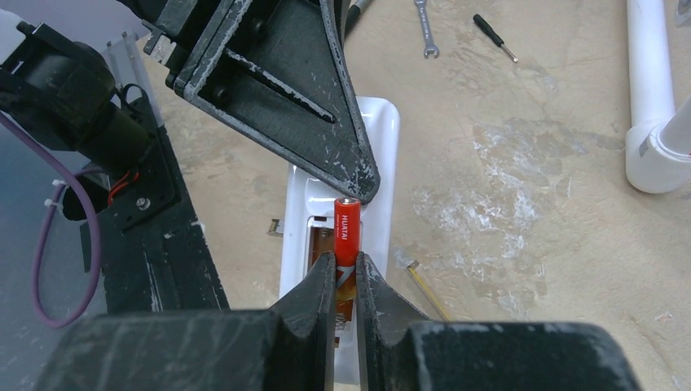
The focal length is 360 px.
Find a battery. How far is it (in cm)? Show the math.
Location: (346, 205)
Edges: (345, 301), (347, 197)
Span in the image = √((347 - 345)² + (301 - 197)²) = 104 px
Physical span ≈ 4.0 cm
Distance = focal length × physical span / span in the image = 360 × 4.0 / 104 = 13.8 cm
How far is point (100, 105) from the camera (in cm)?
33.2
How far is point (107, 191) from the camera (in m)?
0.40
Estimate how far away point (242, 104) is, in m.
0.14
